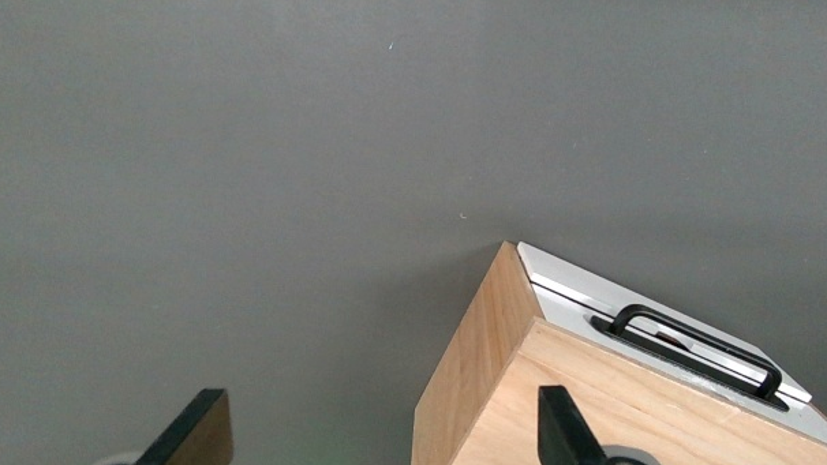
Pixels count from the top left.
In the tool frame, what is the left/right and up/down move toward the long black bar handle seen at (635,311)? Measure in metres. Move the gripper 0.205 metres right and 0.046 metres down.
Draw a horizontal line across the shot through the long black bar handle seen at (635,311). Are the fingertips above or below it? In the shot, the fingertips are below the long black bar handle seen at (635,311).
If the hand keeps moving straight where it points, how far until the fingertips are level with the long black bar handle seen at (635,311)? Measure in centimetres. 31.0 centimetres forward.
